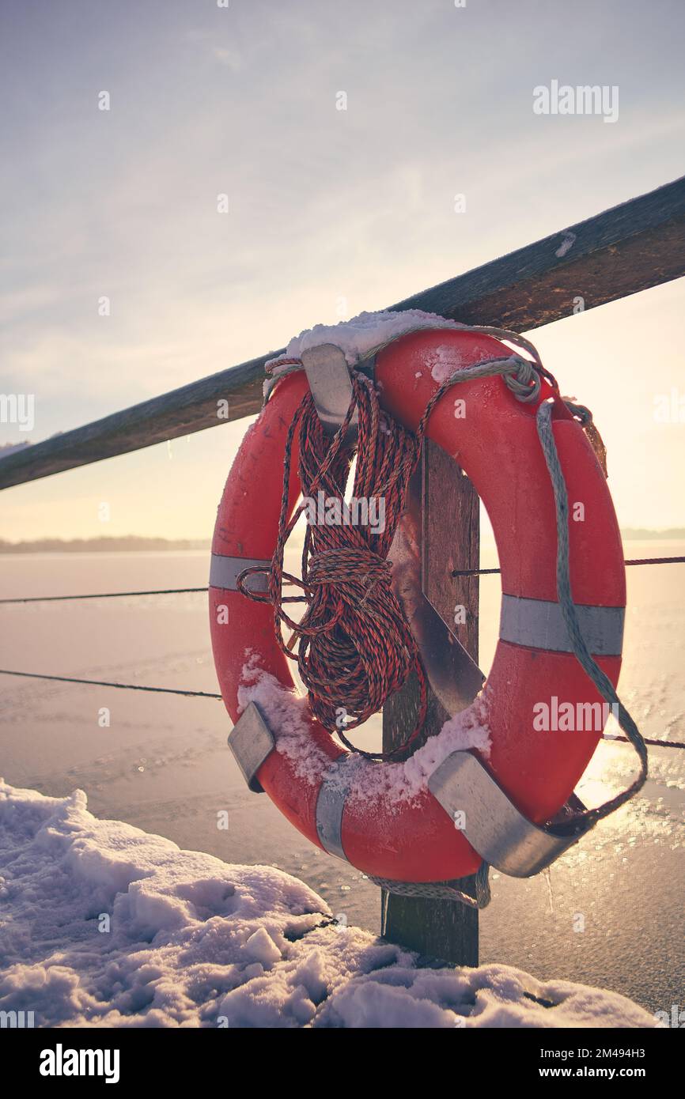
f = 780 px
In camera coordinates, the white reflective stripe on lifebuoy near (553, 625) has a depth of 93.7 cm.
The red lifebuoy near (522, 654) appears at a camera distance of 96.0 cm.
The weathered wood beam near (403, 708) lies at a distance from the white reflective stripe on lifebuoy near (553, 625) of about 37.9 cm.
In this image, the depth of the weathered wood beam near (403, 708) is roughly 124.3 cm.
